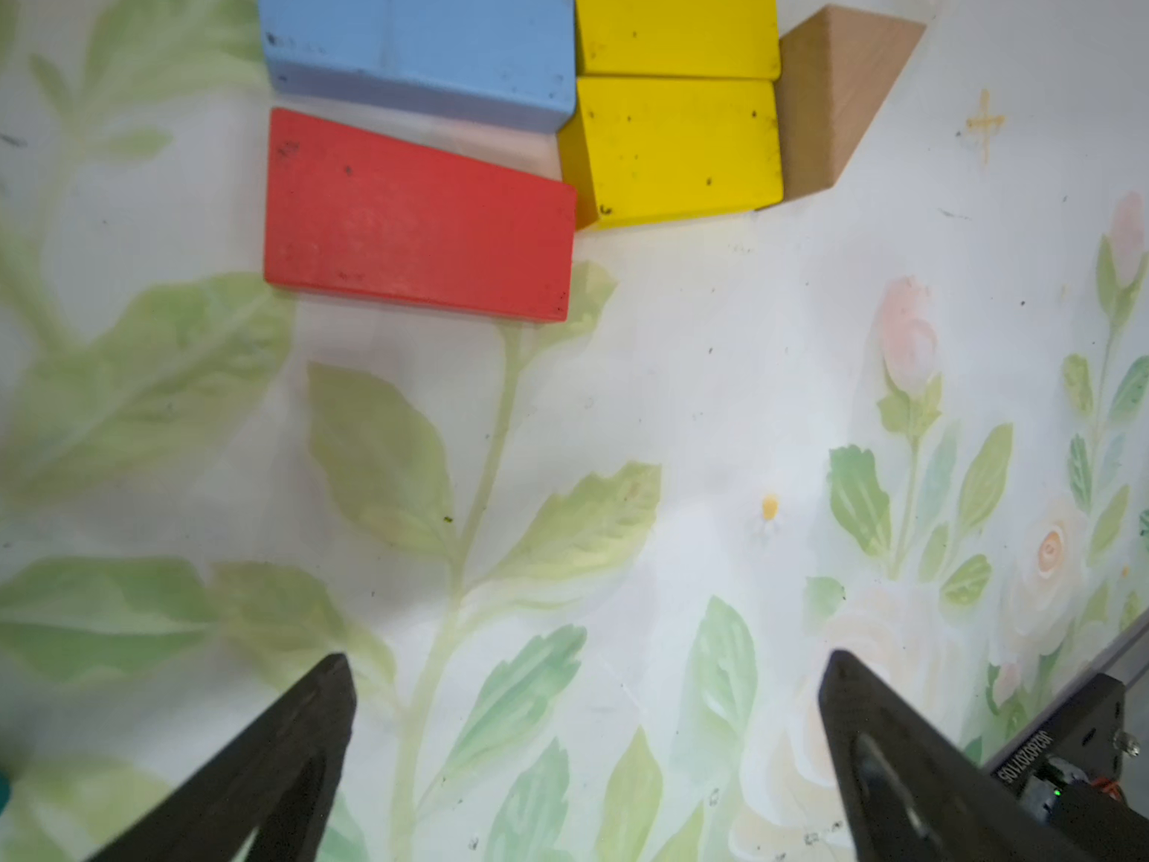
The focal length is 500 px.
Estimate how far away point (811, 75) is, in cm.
13.2
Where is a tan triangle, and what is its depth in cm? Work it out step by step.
Position in the image: (849, 73)
Opposite edges: (782, 71), (870, 122)
Size in pixels = √((870 − 782)² + (122 − 71)²) = 102 px
Actual size ≈ 2.7 cm
Depth = focal length × actual size / size in pixels = 500 × 2.7 / 102 = 13.2 cm
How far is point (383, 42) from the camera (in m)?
0.097
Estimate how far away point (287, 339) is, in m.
0.106
